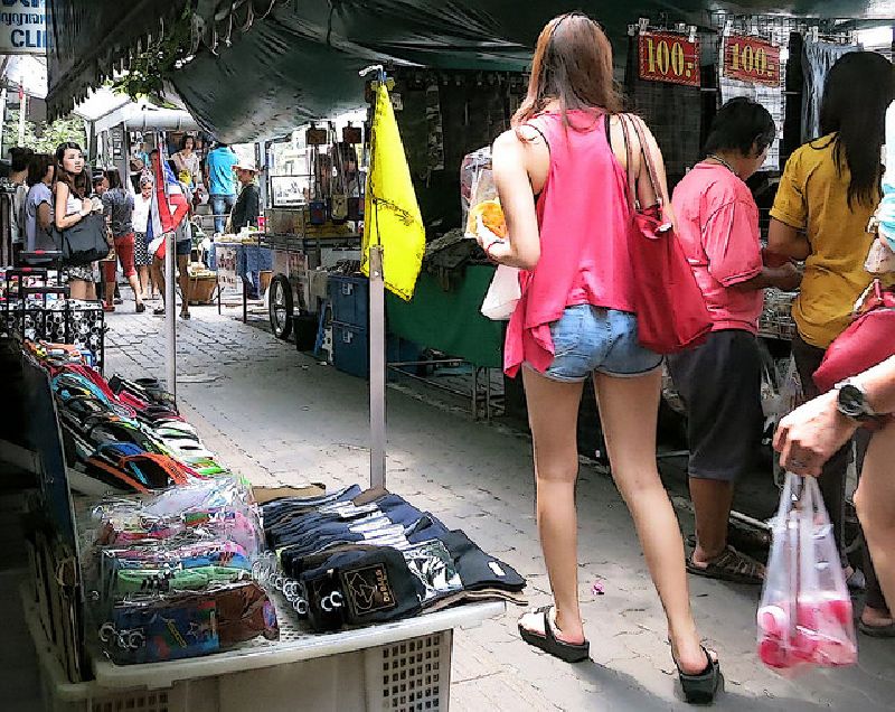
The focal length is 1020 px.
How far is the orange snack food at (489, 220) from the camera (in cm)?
344.4
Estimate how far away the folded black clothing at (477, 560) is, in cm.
253.9
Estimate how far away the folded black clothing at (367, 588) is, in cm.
232.8
